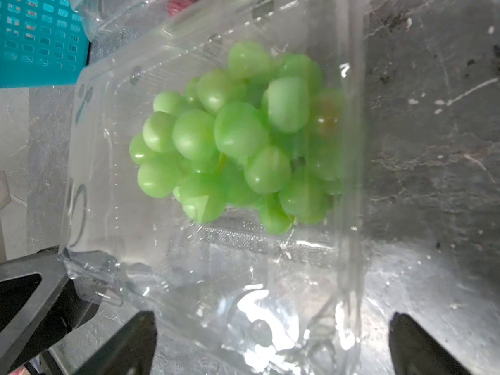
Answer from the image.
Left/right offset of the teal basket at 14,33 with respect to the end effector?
0.258 meters left
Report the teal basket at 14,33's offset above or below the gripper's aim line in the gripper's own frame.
0.076 meters up
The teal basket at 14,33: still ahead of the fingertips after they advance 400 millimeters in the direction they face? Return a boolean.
False
